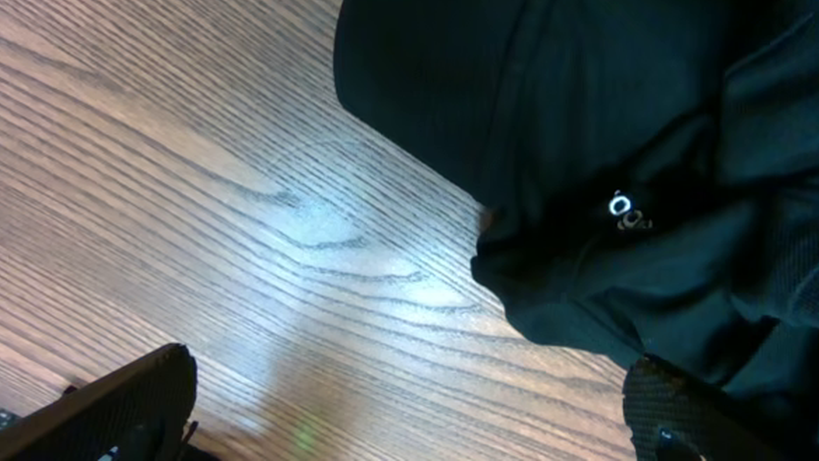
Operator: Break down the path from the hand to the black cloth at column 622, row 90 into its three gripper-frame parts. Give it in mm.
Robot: right 69 millimetres, up 42 millimetres and forward 80 millimetres
